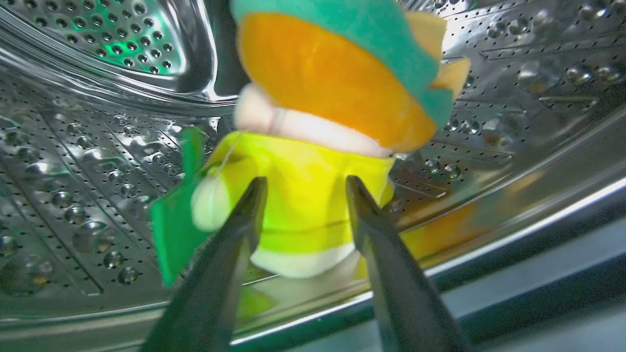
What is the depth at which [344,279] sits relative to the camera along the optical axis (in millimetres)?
117

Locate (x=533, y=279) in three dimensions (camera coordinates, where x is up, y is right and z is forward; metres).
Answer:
(-0.045, 0.092, 0.093)

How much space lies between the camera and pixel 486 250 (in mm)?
103

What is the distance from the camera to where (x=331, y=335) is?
0.105 meters

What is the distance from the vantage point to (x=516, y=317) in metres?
0.091

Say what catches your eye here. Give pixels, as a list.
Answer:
- plush toy (332, 83)

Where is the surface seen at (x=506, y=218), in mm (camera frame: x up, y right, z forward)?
(-23, 92, 107)

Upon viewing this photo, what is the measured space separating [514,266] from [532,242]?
0.013m

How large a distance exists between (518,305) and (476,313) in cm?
1.7

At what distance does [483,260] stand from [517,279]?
0.014 metres

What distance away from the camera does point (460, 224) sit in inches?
4.72

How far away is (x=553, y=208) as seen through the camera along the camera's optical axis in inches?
3.87

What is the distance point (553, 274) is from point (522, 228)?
0.020 m

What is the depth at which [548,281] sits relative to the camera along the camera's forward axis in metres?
0.090

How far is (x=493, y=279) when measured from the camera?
0.099 metres
